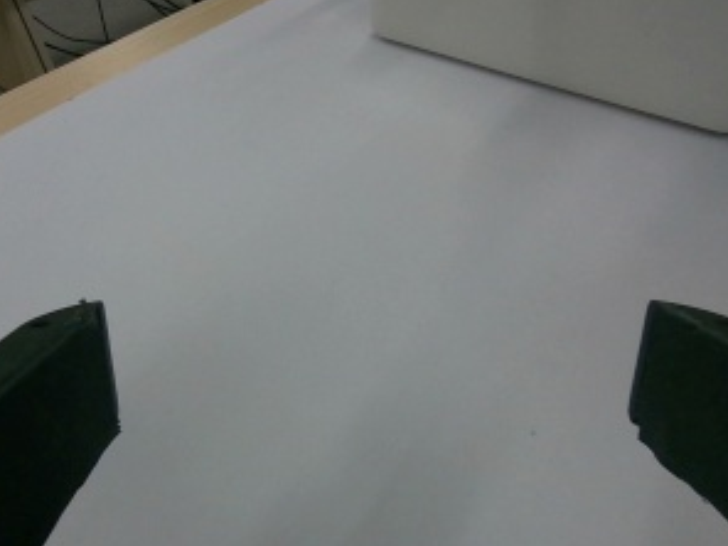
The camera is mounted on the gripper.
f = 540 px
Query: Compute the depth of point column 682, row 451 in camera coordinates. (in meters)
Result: 0.086m.
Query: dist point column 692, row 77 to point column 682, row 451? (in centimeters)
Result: 29.1cm.
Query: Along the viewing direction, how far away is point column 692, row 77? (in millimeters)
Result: 307mm.
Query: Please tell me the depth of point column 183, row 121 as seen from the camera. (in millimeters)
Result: 342mm.
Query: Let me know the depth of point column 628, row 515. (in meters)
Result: 0.183m.
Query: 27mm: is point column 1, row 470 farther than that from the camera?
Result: Yep.
